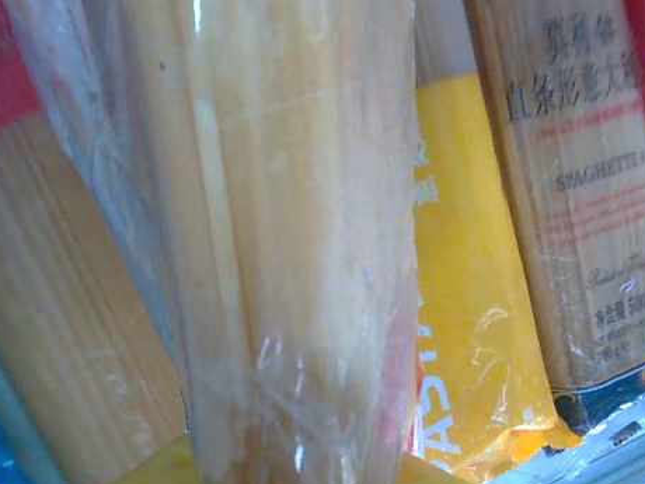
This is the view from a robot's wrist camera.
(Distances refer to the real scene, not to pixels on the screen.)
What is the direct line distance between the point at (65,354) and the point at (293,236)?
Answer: Approx. 0.124 meters
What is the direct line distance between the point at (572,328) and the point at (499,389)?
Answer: Approx. 0.043 meters
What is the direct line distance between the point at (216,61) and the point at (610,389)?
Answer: Approx. 0.222 meters
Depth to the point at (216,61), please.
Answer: Approx. 0.059 meters
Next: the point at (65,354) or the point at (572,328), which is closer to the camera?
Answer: The point at (65,354)
